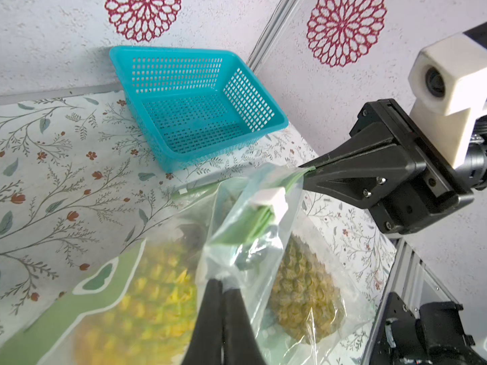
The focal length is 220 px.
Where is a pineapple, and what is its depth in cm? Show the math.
Location: (304, 303)
Endpoints: (271, 309), (329, 274)
Size in the image = √((329 − 271)² + (309 − 274)²) = 68 px
Actual size ≈ 10.0 cm
Distance = focal length × actual size ÷ size in the image = 220 × 10.0 ÷ 68 = 32.4 cm
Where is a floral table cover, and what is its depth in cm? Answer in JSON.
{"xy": [45, 180], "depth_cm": 34.8}
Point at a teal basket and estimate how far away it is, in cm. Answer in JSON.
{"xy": [203, 109], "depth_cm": 60.4}
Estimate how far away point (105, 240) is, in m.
0.34
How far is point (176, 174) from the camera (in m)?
0.45
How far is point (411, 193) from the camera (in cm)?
16.7
